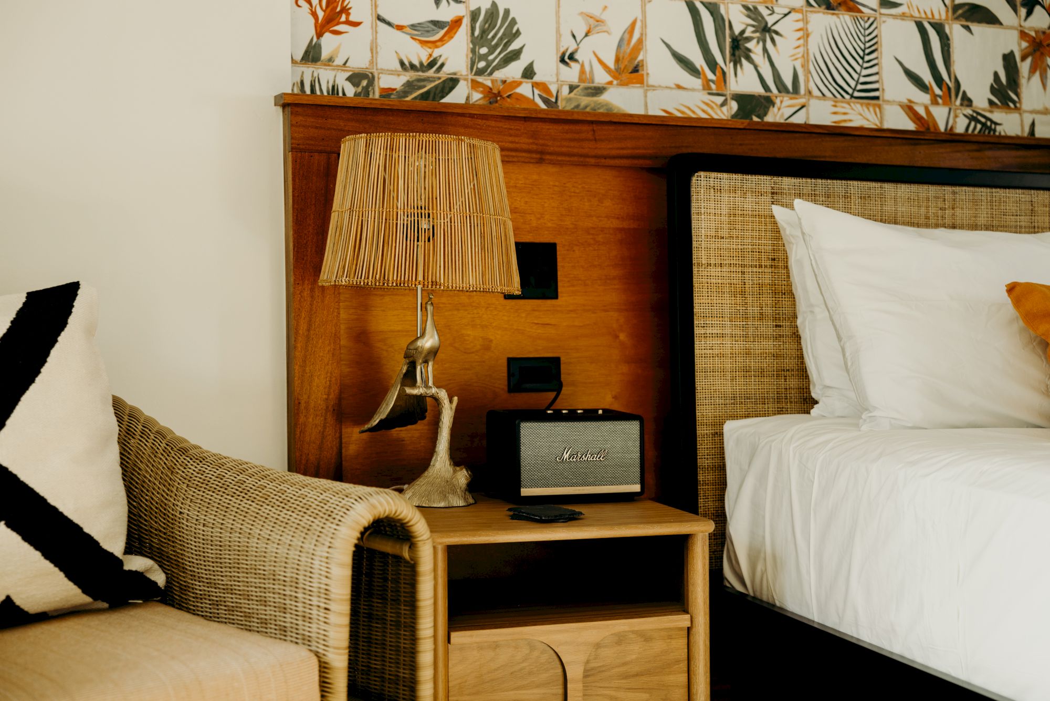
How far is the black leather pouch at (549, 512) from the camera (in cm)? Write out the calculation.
Edges: (511, 513), (583, 513)
Real size ≈ 11.7 cm
Size in the image = 583 - 511 = 72 px
Focal length ≈ 880 px
Distance from the camera = focal length × real size / size in the image = 880 × 11.7 / 72 = 143.0 cm
